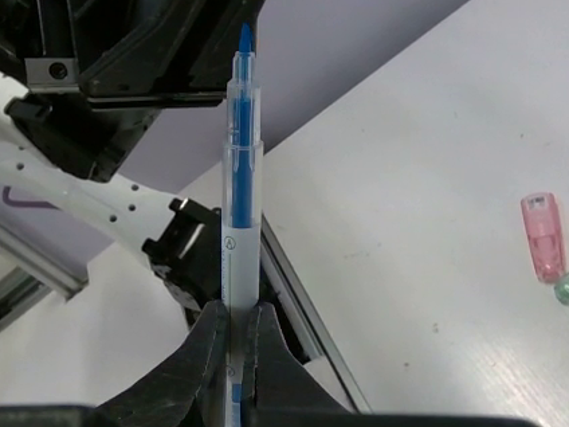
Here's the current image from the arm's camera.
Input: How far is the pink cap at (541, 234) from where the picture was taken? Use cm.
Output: About 43.9 centimeters.
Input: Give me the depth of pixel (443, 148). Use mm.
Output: About 579 millimeters.
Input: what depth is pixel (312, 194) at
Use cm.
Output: About 64.5 centimeters.
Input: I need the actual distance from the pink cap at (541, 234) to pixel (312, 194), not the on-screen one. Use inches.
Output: About 10.8 inches.
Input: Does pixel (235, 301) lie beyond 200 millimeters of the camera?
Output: No.
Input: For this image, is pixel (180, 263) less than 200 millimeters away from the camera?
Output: No.
